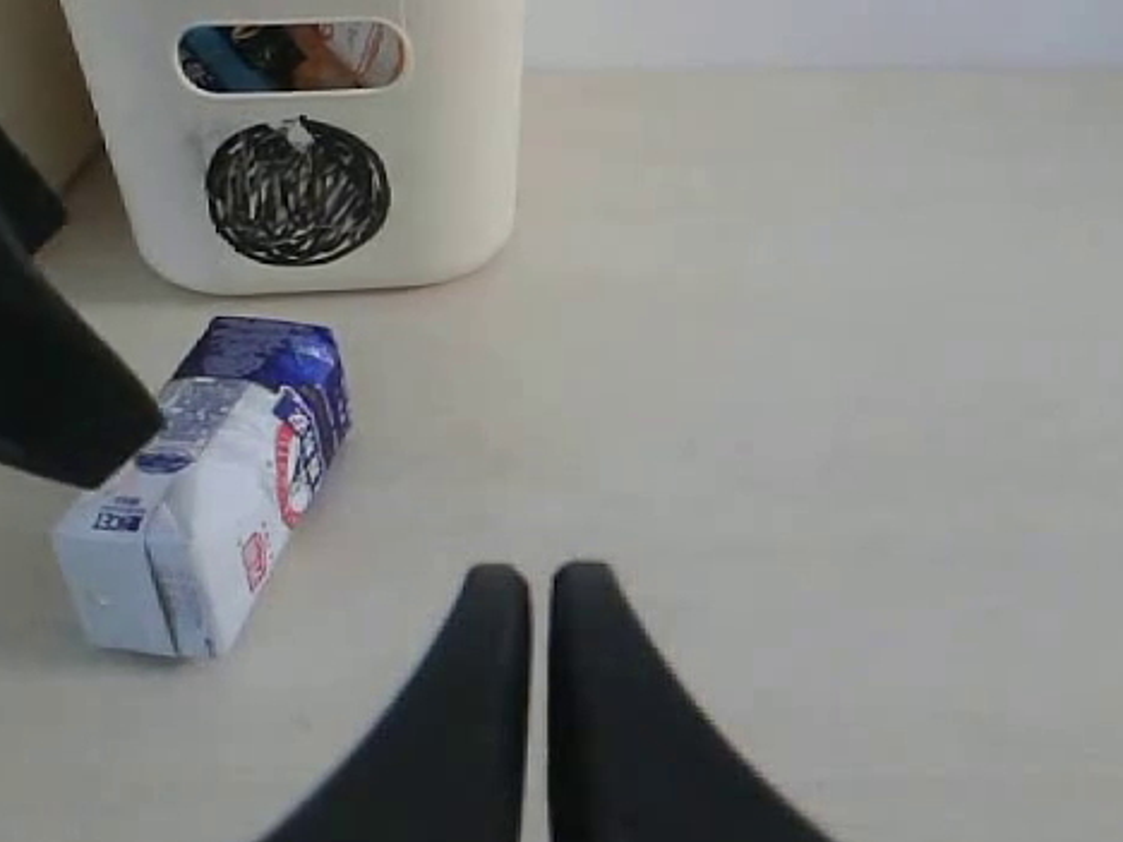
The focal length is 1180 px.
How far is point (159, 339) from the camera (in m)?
0.456
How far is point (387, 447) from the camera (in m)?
0.407
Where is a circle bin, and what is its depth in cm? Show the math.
Pixel: (413, 209)
Endpoints: (77, 49), (521, 49)
Apparent size = 521 - 77 = 444 px
True size ~ 15.8 cm
Depth = focal length * true size / apparent size = 1180 * 15.8 / 444 = 42.0 cm
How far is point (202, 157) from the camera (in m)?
0.435
